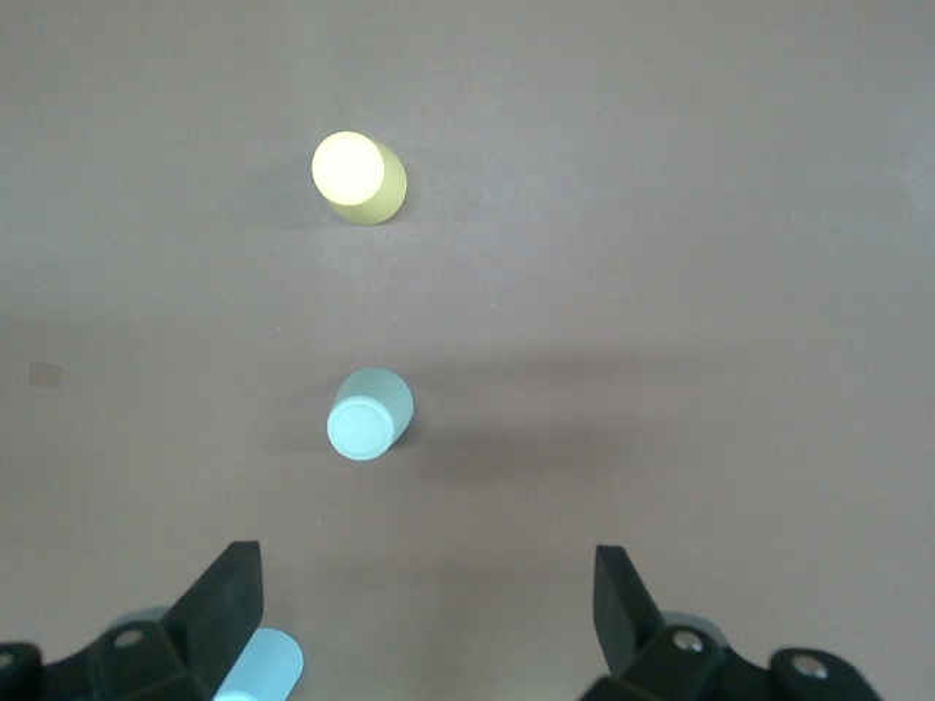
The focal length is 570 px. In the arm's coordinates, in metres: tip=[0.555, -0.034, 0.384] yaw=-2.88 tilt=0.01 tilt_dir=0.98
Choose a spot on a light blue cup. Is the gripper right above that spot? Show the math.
Light blue cup: at (371, 412)
Where the gripper would land: (459, 365)
Gap right in the image: about -0.072 m
Gap up in the image: about -0.027 m
Image right, in the arm's axes = (cos(yaw), sin(yaw)) = (cos(-2.88), sin(-2.88)) = (-0.966, -0.259)
Image up, in the arm's axes = (-sin(yaw), cos(yaw)) = (0.259, -0.966)
Move = gap right * image right + gap up * image up = -0.072 * (-0.966, -0.259) + (-0.027) * (0.259, -0.966) = (0.063, 0.045) m
Goal = tip + move = (0.555, -0.034) + (0.063, 0.045) = (0.618, 0.011) m
Distance to move = sqrt(0.063^2 + 0.045^2) = 0.077 m
Lined up (within 0.02 m)? 0.077 >= 0.02, so no
